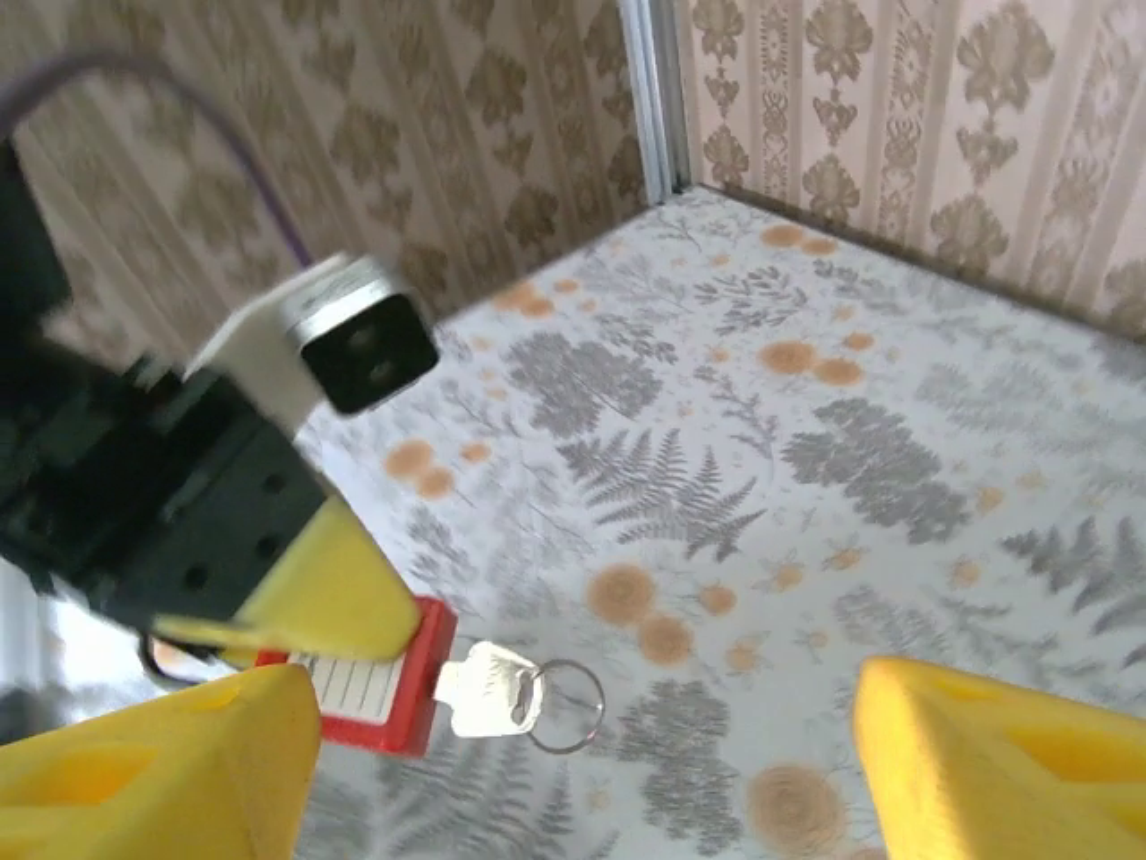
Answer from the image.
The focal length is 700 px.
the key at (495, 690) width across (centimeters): 3
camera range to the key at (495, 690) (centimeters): 17
